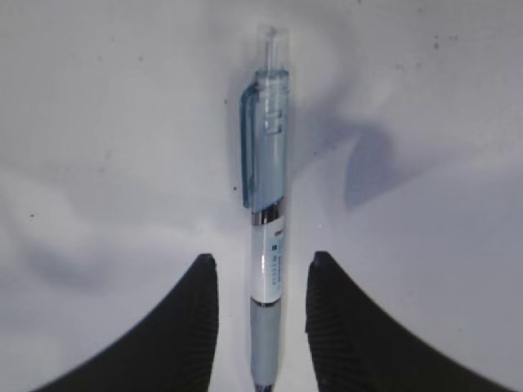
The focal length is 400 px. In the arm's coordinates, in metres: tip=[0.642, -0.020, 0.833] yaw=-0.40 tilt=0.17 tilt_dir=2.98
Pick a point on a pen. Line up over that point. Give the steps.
Pen: pixel (269, 212)
Where the gripper would land: (268, 225)
Error right in the picture: about 0.000 m
Error up in the picture: about 0.004 m
Picture right, in the arm's axes = (cos(yaw), sin(yaw)) = (cos(-0.40), sin(-0.40)) = (0.921, -0.389)
Picture up, in the arm's axes = (-sin(yaw), cos(yaw)) = (0.389, 0.921)
Move = error right * picture right + error up * picture up = 0.000 * (0.921, -0.389) + 0.004 * (0.389, 0.921) = (0.002, 0.004) m
Goal = tip + move = (0.642, -0.020) + (0.002, 0.004) = (0.644, -0.016) m
Length of the move = sqrt(0.002^2 + 0.004^2) = 0.004 m
Lined up before moving (within 0.02 m)? 0.004 < 0.02, so yes
